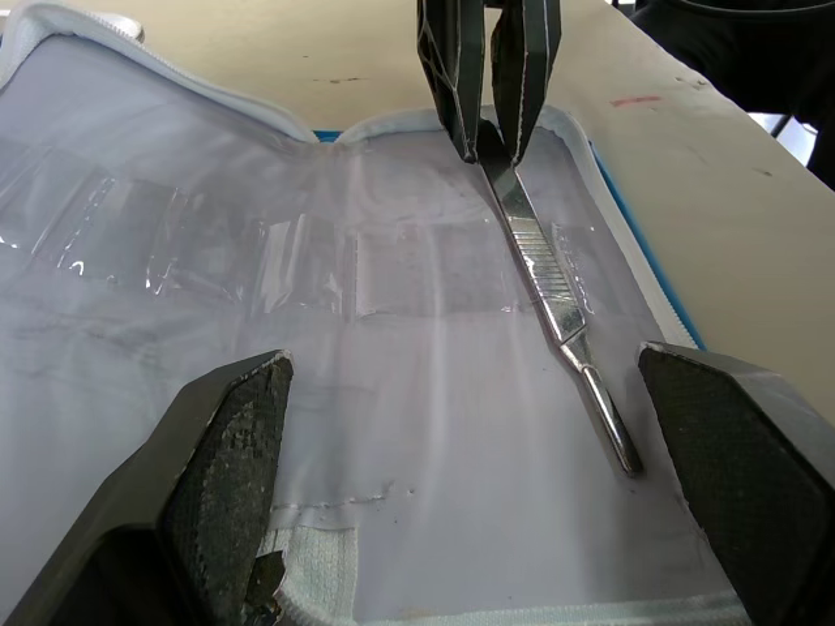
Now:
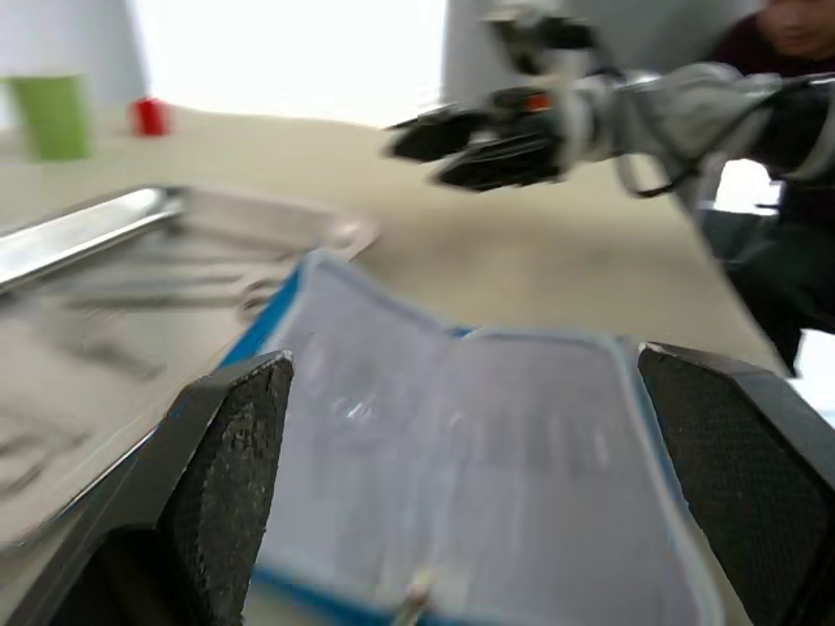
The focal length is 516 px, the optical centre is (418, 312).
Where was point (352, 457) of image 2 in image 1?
[94, 343]
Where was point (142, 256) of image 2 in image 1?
out of view
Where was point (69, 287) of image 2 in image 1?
out of view
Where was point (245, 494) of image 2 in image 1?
on the gripper
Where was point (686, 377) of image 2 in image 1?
on the gripper
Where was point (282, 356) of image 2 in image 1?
on the gripper
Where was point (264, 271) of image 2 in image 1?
out of view
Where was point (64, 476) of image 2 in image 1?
out of view
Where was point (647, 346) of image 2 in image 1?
on the gripper
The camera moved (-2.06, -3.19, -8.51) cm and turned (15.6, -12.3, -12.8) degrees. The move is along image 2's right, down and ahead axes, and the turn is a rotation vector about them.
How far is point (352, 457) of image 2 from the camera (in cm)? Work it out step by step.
Match in image 1: (94, 343)
Lens distortion: small
Corrected for the turn = (94, 343) rotated by (-15.6, 12.3, 12.8) degrees = (210, 421)
Shift in x = 210 - 352 = -142 px
Pixels from centre = 210 - 418 = -208 px
Depth = (focal length · move right - pixels from centre · move ahead) / shift = (516 · (-2.06) - (-208) · (-8.51)) / (-142) = (-1062.96 - 1770.08) / (-142) = -2833.04 / (-142) = 20.0 cm
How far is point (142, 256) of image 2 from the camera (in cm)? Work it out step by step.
Match in image 1: out of view, so can't triangulate
Estimated depth ≈ 36.5 cm
